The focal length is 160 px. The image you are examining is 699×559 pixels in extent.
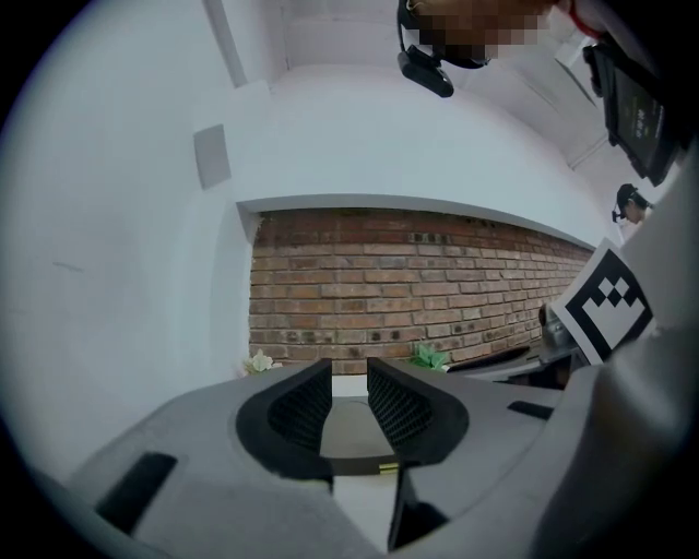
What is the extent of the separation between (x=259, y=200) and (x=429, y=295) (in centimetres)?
77.8

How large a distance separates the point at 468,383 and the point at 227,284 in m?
0.647

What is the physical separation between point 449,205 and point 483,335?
0.611 m

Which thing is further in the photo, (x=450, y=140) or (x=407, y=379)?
(x=450, y=140)

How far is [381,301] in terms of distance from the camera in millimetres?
633

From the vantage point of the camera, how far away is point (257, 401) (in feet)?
0.182

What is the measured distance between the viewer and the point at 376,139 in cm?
56.9

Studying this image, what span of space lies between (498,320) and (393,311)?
57.0 cm

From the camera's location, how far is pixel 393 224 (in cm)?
69.6

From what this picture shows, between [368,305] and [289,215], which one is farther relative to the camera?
[289,215]

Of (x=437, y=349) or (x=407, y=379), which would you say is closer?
(x=407, y=379)

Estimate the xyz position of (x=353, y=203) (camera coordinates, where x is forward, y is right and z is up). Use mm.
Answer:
(612, 15, 303)

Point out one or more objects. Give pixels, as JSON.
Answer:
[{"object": "brass handle", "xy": [387, 465]}]

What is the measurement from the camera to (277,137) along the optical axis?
0.530m

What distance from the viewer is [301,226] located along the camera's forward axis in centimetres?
67.5

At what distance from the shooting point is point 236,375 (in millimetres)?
473

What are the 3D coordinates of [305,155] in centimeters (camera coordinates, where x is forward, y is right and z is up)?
(54.1, -17.2, 48.9)

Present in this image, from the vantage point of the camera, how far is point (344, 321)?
2.009ft
